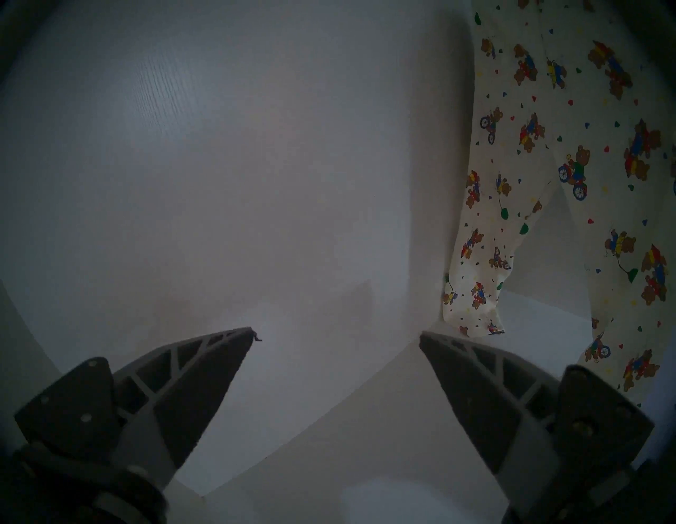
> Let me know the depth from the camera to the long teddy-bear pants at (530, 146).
Its depth is about 0.386 meters.
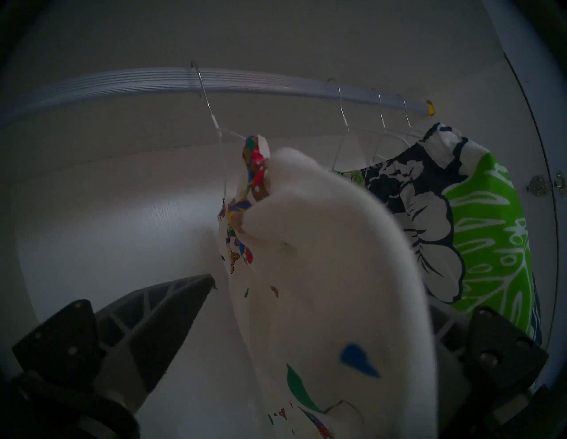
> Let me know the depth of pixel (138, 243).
Its depth is about 0.382 meters.
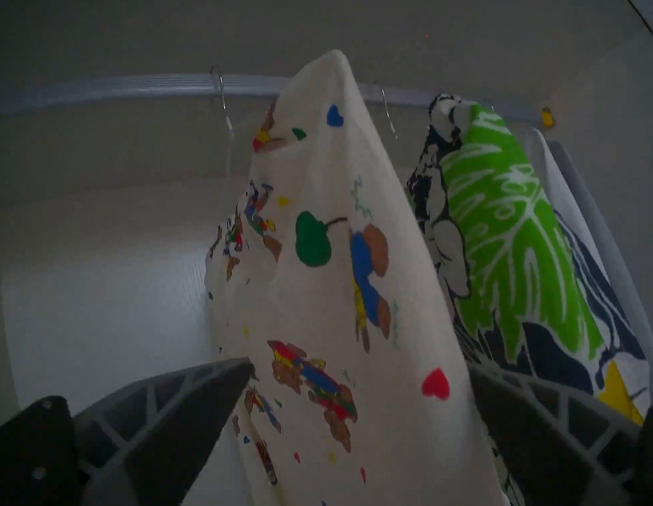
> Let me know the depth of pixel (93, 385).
Its depth is about 0.435 meters.
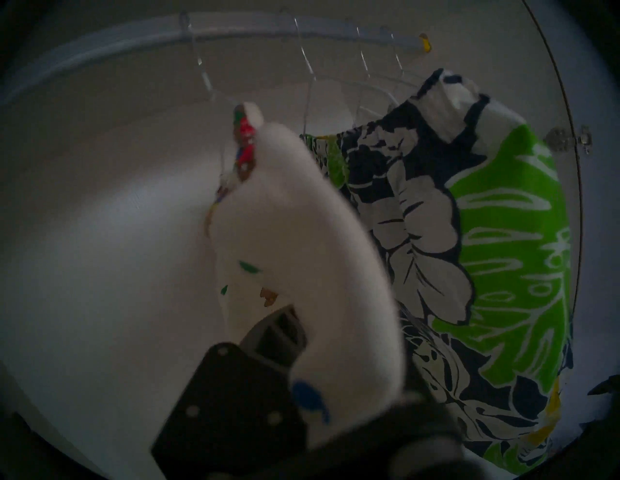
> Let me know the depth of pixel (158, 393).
Its depth is about 0.371 meters.
